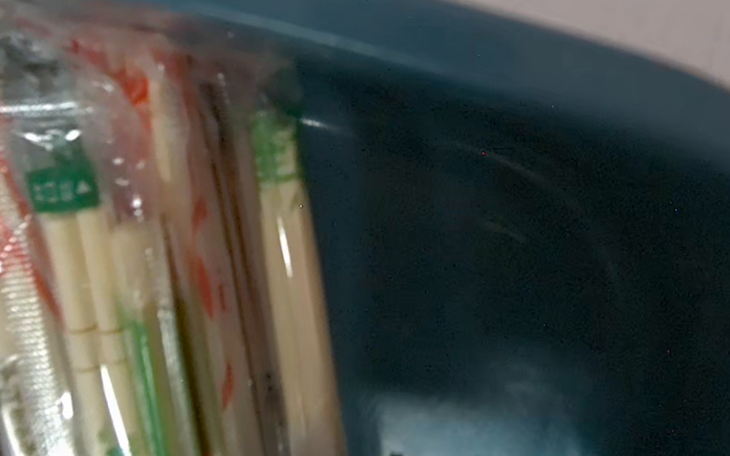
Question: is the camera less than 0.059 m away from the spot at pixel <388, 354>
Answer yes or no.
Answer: no

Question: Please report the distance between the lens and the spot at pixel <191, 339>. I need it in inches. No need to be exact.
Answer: approximately 4 in

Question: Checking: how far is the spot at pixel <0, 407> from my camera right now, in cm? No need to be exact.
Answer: approximately 10 cm

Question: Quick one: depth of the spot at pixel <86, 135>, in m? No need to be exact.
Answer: approximately 0.09 m

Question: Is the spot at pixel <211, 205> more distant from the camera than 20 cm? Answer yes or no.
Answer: no

